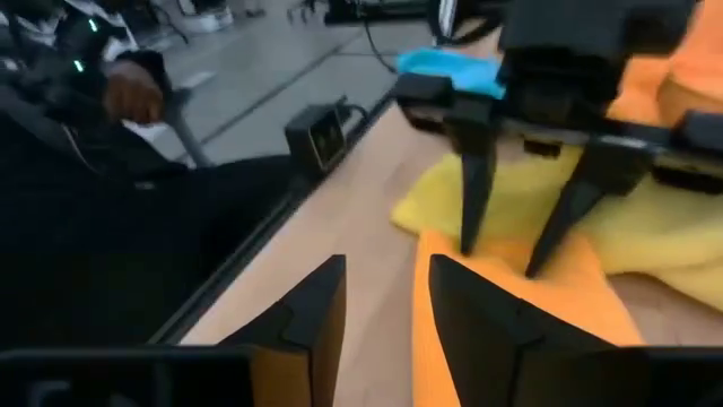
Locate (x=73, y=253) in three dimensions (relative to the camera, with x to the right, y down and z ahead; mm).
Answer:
(-452, 76, 574)

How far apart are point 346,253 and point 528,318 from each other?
0.634 feet

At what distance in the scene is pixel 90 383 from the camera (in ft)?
0.115

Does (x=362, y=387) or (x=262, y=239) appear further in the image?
(x=262, y=239)

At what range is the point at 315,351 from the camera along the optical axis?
6.1 cm

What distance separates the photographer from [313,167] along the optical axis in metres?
0.315

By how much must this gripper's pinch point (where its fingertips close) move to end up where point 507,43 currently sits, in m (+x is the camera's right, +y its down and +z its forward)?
(0.057, -0.092, 0.056)

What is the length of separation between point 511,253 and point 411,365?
0.091 metres

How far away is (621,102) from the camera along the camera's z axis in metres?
0.273

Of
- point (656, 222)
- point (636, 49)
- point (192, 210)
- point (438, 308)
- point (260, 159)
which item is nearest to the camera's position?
point (438, 308)

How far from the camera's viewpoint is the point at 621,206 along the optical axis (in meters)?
0.197

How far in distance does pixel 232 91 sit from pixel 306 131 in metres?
2.684

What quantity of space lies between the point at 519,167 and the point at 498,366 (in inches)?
9.58

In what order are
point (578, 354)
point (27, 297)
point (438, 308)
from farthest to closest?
1. point (27, 297)
2. point (438, 308)
3. point (578, 354)

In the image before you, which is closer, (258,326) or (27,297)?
(258,326)

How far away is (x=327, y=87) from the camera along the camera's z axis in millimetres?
2493

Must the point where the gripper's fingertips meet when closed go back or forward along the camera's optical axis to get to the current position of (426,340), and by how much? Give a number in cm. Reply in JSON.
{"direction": "forward", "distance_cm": 7.7}

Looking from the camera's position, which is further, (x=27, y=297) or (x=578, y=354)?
(x=27, y=297)

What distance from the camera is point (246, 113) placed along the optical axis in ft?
7.809

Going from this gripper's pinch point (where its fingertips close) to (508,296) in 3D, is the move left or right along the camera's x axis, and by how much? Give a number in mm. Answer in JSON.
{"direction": "right", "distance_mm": 21}

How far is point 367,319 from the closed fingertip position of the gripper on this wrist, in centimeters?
11.5

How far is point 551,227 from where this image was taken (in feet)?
0.645

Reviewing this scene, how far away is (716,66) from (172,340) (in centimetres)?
44.0

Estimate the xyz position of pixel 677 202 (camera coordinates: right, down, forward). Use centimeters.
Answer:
(16.4, -0.1, 18.6)

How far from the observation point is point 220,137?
217.6 centimetres

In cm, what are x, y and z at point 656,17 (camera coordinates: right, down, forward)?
(12.1, -7.6, 14.7)

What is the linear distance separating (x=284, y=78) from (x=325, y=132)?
261.5 centimetres
